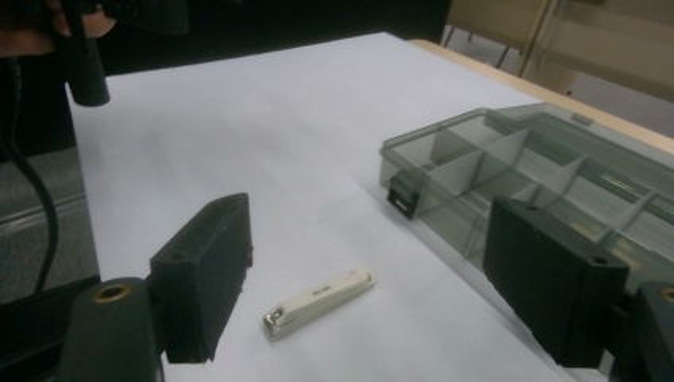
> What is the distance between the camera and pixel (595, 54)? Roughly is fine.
Roughly 134 cm
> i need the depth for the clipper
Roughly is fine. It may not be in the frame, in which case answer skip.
Roughly 20 cm
